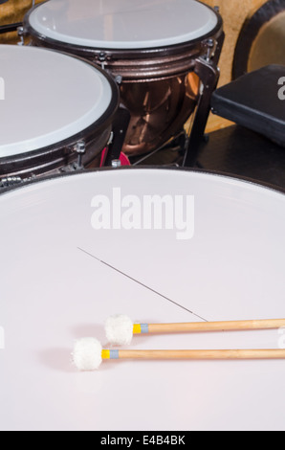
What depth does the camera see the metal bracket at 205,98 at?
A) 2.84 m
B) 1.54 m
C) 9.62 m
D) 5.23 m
A
